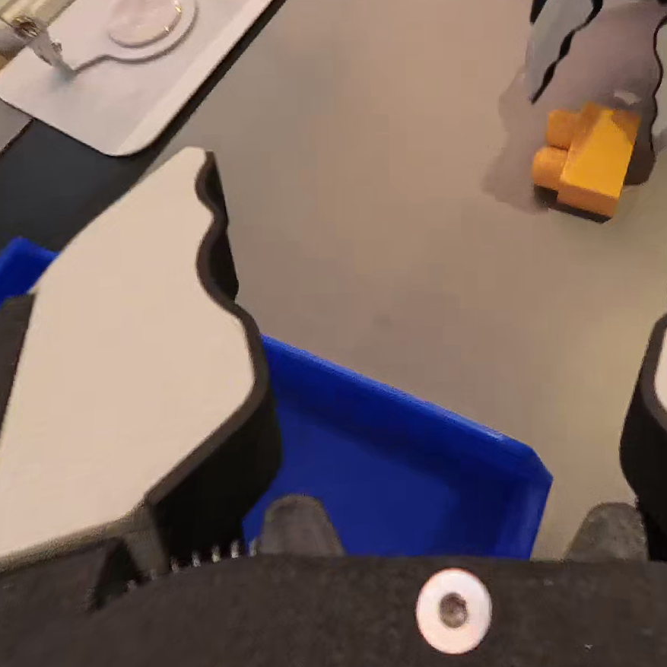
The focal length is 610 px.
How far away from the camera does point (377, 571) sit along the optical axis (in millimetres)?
59

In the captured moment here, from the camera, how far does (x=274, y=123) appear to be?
0.45 metres

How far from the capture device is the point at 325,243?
419 millimetres

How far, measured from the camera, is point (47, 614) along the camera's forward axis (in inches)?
2.58

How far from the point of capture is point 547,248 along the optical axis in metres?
0.37

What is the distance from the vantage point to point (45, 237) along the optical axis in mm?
480

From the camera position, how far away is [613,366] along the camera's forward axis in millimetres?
348
